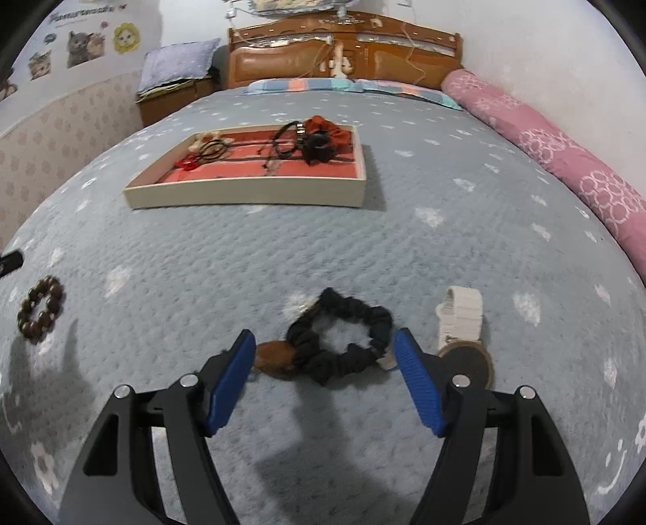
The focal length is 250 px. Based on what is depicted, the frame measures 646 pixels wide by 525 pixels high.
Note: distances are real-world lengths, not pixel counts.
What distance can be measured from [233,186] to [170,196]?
9.4 centimetres

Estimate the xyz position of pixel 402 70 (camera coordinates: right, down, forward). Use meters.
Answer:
(0.550, -1.355, 1.277)

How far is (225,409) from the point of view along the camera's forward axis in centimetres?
6.3

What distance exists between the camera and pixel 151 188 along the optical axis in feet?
0.83

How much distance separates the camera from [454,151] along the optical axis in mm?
451

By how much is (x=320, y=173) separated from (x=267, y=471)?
32.7 centimetres

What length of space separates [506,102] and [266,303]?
1424 millimetres

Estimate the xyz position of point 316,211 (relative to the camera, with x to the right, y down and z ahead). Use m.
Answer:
(-0.008, -0.058, 0.261)

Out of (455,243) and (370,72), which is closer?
(455,243)

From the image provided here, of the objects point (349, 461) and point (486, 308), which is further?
point (486, 308)

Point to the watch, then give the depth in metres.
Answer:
(462, 331), 0.134 metres

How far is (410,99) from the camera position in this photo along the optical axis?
3.609 ft

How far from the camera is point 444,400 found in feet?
0.20

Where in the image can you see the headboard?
(343, 53)

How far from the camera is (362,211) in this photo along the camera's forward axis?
0.863 ft

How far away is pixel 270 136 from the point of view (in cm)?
42.6

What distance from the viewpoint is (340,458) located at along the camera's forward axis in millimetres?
104

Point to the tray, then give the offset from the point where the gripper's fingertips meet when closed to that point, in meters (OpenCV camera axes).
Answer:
[250,196], offset (-0.082, -0.113, 0.133)

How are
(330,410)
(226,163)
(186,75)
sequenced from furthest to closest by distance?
(186,75) > (226,163) > (330,410)

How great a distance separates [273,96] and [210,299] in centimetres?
121.8
